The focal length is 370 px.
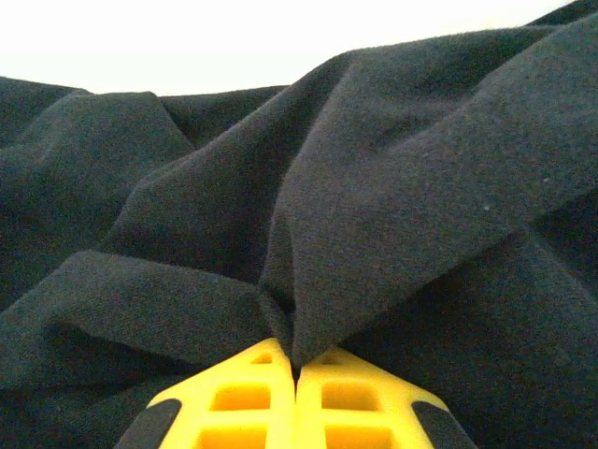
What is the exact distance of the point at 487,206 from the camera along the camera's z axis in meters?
0.063

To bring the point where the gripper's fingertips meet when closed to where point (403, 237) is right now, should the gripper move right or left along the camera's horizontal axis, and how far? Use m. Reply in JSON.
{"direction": "right", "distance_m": 0.019}

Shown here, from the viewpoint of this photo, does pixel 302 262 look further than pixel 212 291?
No

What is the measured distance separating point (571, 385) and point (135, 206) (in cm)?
11.3

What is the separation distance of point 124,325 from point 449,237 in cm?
7.9

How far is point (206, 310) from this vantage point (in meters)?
0.094

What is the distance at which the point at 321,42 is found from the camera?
6.00 inches

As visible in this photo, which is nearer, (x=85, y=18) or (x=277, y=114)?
(x=277, y=114)

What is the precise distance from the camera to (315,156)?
8.0 cm

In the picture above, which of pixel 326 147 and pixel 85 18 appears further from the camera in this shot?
pixel 85 18

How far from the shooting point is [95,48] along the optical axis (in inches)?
6.24

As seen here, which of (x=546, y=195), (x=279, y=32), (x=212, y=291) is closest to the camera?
(x=546, y=195)

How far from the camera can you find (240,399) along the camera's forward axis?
0.072 meters

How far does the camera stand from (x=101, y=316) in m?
0.093

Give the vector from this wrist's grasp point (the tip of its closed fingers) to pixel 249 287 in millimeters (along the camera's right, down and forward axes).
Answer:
(-12, -18, 4)

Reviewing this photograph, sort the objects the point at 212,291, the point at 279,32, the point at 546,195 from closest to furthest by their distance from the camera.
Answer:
the point at 546,195
the point at 212,291
the point at 279,32

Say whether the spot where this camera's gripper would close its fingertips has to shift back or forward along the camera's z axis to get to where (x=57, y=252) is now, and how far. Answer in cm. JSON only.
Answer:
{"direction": "forward", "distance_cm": 3.3}

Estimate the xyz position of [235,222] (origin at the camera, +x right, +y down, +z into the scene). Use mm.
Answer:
(-17, -2, 112)

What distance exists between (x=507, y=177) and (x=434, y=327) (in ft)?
0.115

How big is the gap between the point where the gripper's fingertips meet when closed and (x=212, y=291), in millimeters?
28

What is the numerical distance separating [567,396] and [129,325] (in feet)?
0.317

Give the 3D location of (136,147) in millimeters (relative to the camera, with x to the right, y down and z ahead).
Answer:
(-56, -29, 132)

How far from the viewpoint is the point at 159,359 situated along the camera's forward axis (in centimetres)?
10.2

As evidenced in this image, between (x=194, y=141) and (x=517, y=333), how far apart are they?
0.387ft

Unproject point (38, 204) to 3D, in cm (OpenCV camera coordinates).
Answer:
(-8.8, -0.8, 12.7)

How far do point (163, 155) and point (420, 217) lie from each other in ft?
0.327

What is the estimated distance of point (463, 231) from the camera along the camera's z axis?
63 millimetres
